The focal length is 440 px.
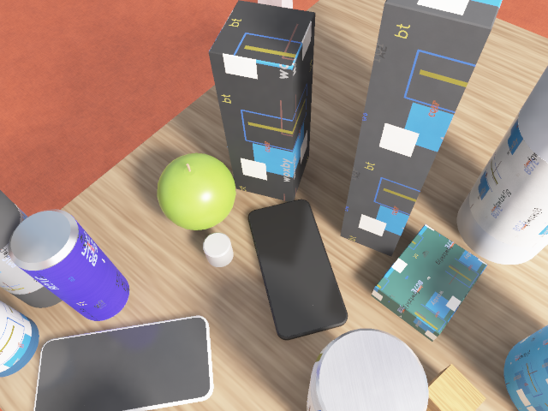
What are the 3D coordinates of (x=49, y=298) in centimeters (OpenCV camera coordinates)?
(-22.2, 9.2, 43.6)

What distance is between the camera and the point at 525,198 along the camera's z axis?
1.200 feet

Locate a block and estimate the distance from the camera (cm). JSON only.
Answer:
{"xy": [453, 392], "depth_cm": 36.0}

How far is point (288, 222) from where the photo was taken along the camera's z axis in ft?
1.572

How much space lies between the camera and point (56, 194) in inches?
53.72

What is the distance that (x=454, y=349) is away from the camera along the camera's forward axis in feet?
1.347

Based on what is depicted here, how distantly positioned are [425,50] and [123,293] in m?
0.343

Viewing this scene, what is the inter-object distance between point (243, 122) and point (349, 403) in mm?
251

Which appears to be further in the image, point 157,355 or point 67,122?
point 67,122

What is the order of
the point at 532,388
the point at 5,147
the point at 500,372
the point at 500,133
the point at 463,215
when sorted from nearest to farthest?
the point at 532,388, the point at 500,372, the point at 463,215, the point at 500,133, the point at 5,147

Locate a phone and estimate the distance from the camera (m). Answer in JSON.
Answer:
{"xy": [296, 271], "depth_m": 0.449}

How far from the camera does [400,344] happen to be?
29.2 centimetres

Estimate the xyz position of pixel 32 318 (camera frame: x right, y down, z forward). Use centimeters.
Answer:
(-24.2, 11.3, 44.3)

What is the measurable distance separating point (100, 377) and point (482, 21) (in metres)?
0.405

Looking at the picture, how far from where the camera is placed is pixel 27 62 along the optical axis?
5.549 feet

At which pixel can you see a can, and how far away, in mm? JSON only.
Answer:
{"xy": [68, 264], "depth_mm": 339}

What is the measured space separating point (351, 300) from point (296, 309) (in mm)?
56

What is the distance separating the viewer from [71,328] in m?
0.436

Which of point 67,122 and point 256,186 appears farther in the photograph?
point 67,122

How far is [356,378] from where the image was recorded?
282 millimetres
